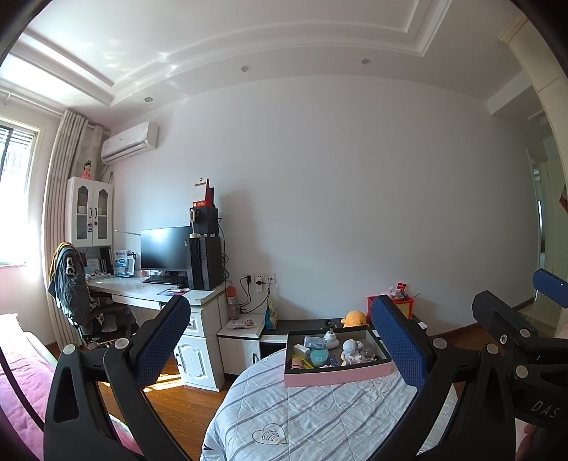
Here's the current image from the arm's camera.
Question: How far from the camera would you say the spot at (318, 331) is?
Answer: 0.69 meters

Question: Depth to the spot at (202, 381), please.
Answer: 1.21 meters

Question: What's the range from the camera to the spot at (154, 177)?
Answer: 1.89 meters

